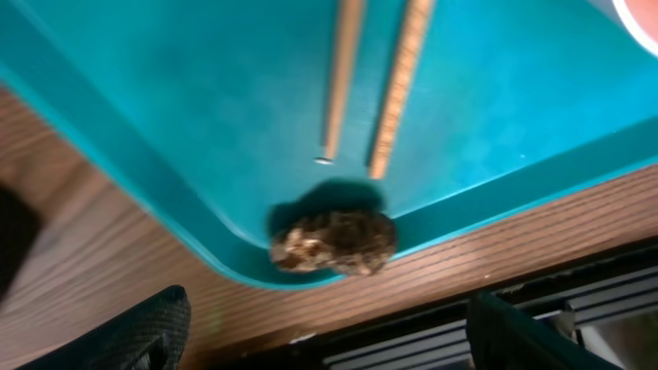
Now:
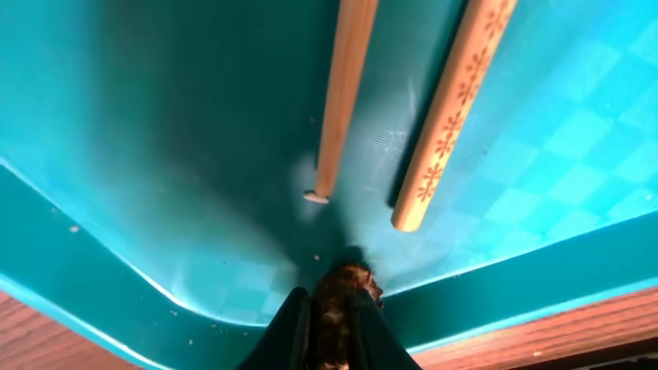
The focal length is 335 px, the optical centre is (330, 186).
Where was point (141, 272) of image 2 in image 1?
[220, 214]
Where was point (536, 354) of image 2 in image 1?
[486, 276]
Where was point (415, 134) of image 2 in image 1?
[376, 123]
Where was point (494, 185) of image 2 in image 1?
[427, 151]
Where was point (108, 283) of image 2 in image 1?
[203, 219]
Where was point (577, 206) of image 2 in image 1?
[482, 162]
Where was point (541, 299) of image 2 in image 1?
[466, 222]
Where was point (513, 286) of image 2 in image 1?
[450, 215]
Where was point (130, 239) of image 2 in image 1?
[216, 192]
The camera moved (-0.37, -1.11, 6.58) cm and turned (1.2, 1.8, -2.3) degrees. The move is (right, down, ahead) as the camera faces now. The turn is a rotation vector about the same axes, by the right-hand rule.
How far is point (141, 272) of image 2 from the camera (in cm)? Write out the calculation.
Same point in image 1: (220, 214)
Lens distortion: small
Corrected for the turn = (220, 214) rotated by (-1.2, -1.8, 2.3) degrees = (207, 217)
Shift in x = 207 - 141 = 66 px
Pixels from centre = 207 - 330 = -123 px
Depth = (focal length × move right - pixels from centre × move ahead) / shift = (335 × (-0.37) - (-123) × 6.58) / 66 = (-123.95 - (-809.34)) / 66 = 685.39 / 66 = 10.4 cm
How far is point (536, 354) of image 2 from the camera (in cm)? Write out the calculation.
Same point in image 1: (486, 276)
Lens distortion: small
Corrected for the turn = (486, 276) rotated by (-1.2, -1.8, 2.3) degrees = (470, 288)
Shift in x = 470 - 536 = -66 px
Pixels from centre = 470 - 330 = 140 px
Depth = (focal length × move right - pixels from centre × move ahead) / shift = (335 × (-0.37) - 140 × 6.58) / (-66) = (-123.95 - 921.2) / (-66) = -1045.15 / (-66) = 15.8 cm
